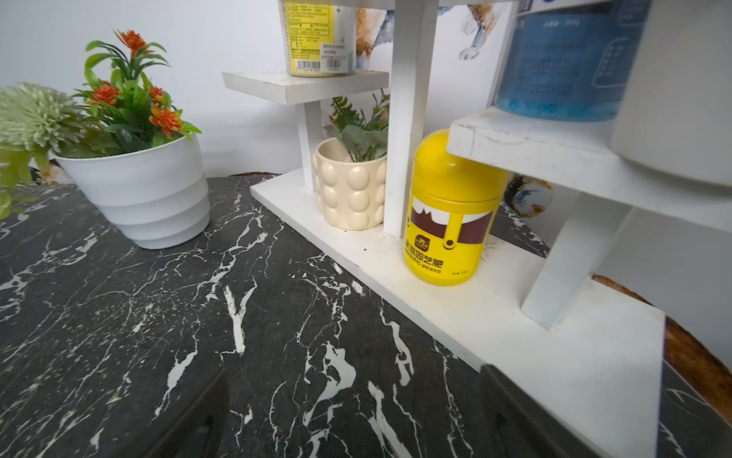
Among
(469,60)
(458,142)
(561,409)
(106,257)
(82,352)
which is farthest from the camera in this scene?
(469,60)

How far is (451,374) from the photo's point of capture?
19.5 centimetres

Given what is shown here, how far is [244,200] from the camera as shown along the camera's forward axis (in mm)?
405

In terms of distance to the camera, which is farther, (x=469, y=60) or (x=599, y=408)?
(x=469, y=60)

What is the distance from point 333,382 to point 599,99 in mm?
227

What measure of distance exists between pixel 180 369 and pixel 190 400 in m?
0.166

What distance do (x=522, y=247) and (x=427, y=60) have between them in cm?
23.1

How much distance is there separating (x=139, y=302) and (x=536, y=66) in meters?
0.363

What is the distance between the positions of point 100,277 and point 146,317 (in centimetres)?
9.9

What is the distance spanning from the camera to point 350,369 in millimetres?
200

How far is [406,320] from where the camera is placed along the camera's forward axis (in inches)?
9.16

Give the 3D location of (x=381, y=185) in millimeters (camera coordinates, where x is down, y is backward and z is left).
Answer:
(-49, -292, -30)

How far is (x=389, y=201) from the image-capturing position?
0.284 m

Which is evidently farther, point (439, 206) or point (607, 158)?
point (439, 206)

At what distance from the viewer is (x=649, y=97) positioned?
0.278 feet

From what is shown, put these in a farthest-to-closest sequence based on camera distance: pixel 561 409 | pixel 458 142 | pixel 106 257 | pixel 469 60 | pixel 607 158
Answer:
pixel 469 60, pixel 106 257, pixel 561 409, pixel 458 142, pixel 607 158

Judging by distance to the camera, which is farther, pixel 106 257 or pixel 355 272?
pixel 106 257

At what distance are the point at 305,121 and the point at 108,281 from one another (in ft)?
0.914

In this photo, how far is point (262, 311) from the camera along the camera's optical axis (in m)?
0.244

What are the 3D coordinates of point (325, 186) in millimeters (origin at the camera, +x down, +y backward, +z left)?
(-48, -291, 34)

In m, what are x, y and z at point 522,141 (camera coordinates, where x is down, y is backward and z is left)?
(-0.039, -0.118, -0.078)

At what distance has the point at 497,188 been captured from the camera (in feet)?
0.627

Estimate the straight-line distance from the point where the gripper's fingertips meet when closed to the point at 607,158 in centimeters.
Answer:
12.1

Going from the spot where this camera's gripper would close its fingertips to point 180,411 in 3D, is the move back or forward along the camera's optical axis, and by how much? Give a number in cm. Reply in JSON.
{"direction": "back", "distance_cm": 2.4}

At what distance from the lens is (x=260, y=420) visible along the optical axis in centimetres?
17.5

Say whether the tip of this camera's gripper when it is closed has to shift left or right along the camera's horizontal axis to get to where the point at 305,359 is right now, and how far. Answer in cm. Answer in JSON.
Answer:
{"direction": "left", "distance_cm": 4.5}

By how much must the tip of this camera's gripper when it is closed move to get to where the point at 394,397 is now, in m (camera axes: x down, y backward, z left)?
(0.060, -0.090, -0.023)
